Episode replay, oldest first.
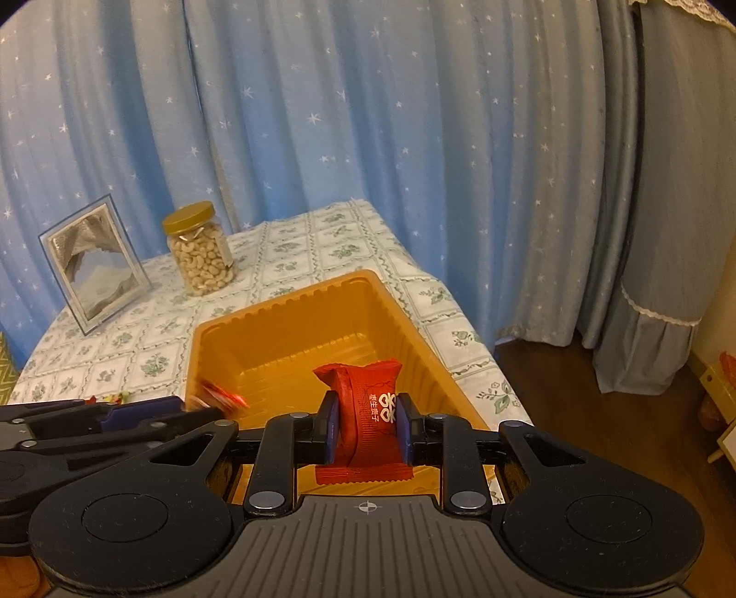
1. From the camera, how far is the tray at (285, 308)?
Maybe 0.370 m.
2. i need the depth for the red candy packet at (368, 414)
I'd estimate 0.129 m.
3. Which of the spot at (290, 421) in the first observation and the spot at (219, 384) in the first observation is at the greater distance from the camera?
The spot at (219, 384) in the first observation is farther.
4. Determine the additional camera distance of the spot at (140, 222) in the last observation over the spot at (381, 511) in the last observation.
About 0.685 m further away.
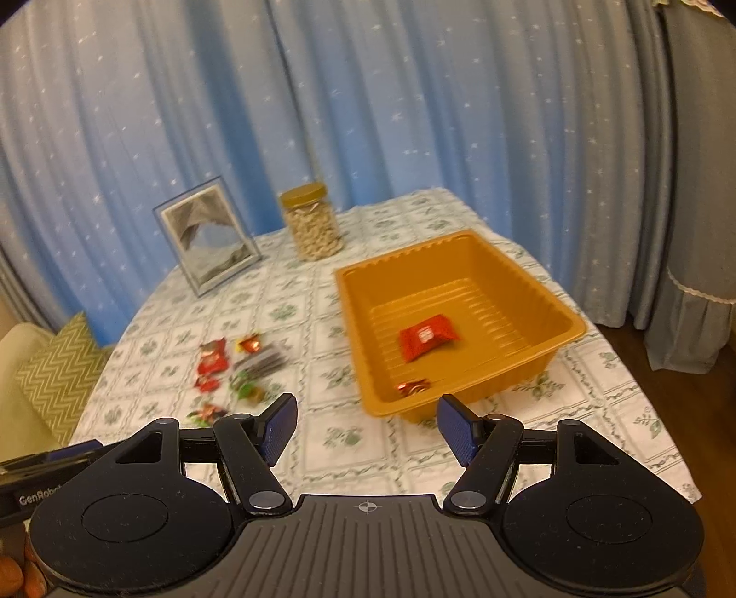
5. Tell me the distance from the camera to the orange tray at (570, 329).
Estimated at 0.273 m.
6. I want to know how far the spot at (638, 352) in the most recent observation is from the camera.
Maybe 1.115 m.
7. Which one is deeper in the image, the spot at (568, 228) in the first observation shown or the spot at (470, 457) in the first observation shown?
The more distant is the spot at (568, 228) in the first observation shown.
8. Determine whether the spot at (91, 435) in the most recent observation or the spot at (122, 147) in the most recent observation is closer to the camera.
That's the spot at (91, 435) in the most recent observation.
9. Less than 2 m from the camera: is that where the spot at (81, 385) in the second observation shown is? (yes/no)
yes
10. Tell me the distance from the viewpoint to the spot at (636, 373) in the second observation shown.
Maybe 1.048 m.
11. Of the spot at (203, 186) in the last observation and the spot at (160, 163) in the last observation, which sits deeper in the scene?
I'd go with the spot at (160, 163) in the last observation.
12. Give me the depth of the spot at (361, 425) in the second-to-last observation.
0.127 m from the camera.
